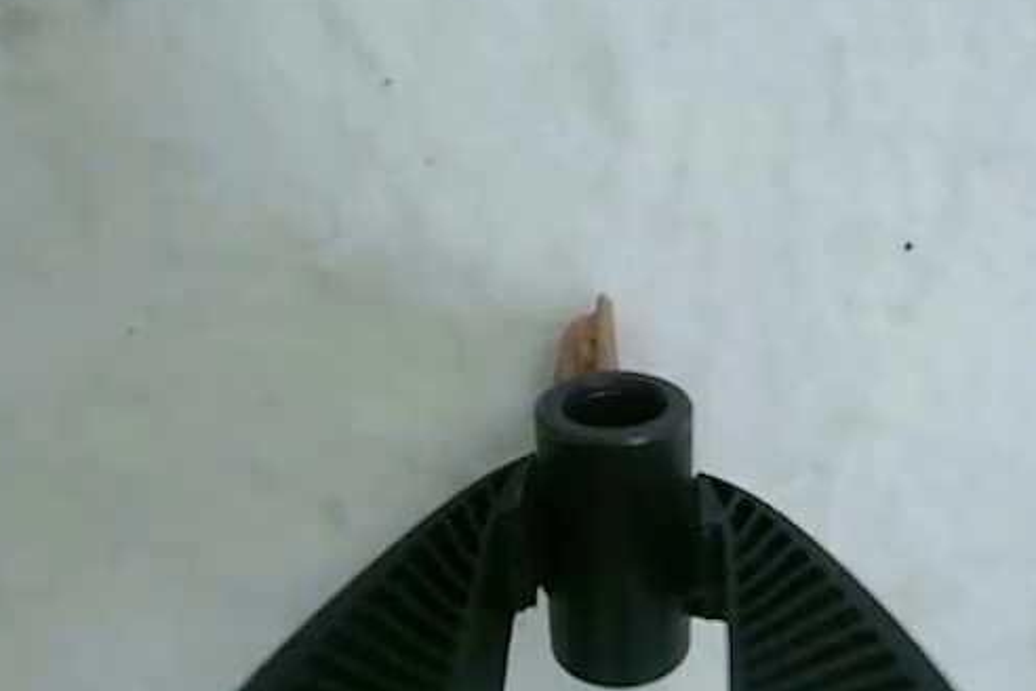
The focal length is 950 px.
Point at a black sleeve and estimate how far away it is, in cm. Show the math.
Pixel: (615, 523)
Edge pixels: (612, 371), (612, 685)
Size in the image = 685 − 371 = 314 px
Physical size ≈ 4.0 cm
Depth = focal length × physical size / size in the image = 950 × 4.0 / 314 = 12.1 cm
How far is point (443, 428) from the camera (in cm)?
13.3
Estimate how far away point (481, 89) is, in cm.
12.6
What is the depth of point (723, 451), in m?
0.137
